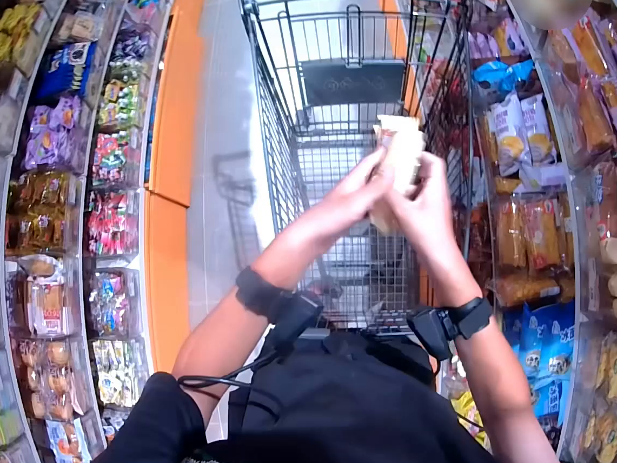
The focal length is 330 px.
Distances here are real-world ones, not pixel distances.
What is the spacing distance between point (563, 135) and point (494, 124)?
0.241 metres

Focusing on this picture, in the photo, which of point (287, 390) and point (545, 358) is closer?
point (287, 390)

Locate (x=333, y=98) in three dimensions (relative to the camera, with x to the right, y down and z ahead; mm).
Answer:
(66, -365, 854)

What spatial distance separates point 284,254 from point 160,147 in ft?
3.733

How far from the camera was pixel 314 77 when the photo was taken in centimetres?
79.1

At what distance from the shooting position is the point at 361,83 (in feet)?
2.659

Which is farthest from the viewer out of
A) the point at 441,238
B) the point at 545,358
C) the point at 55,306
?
the point at 55,306

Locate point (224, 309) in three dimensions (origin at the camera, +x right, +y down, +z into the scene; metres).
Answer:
(-0.092, 0.084, 0.350)

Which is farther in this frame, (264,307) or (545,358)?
(545,358)

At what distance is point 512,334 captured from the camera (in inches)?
22.32

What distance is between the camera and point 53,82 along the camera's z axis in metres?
0.749

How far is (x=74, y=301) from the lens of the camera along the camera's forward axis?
2.678ft

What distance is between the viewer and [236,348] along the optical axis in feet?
1.127

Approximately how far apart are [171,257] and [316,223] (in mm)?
1111

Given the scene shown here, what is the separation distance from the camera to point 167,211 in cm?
131.2

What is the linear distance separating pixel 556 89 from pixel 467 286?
1.414 feet

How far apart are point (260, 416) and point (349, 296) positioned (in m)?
1.152

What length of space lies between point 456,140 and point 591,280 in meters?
0.616

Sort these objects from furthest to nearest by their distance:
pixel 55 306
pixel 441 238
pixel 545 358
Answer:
pixel 55 306
pixel 545 358
pixel 441 238

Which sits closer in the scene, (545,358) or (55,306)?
(545,358)

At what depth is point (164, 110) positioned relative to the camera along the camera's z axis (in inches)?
49.58

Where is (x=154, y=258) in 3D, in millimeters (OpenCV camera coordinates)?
(-602, 92, 1205)

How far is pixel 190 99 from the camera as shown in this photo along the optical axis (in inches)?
57.49
